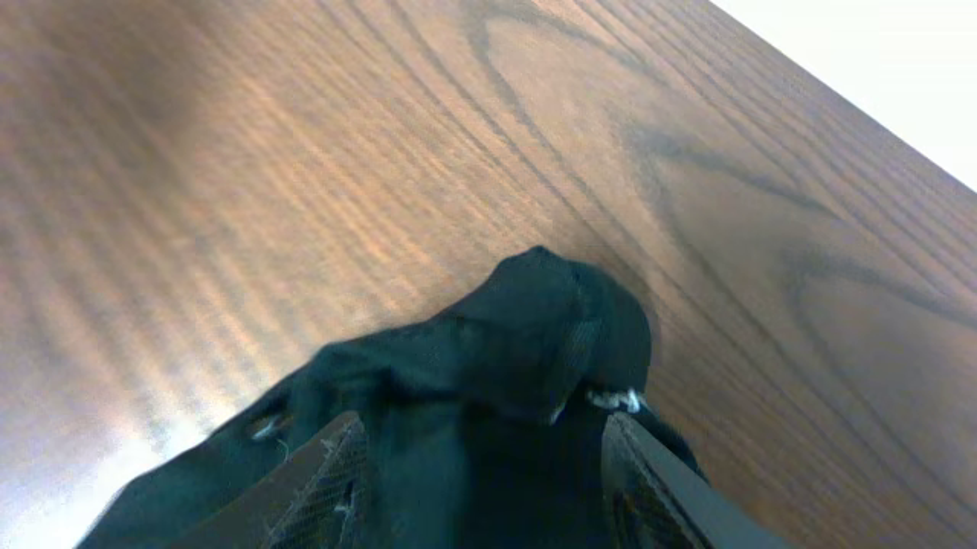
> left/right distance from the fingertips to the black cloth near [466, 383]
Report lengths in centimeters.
Left 0.5 centimeters
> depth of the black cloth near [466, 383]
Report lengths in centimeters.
Roughly 14.2 centimeters
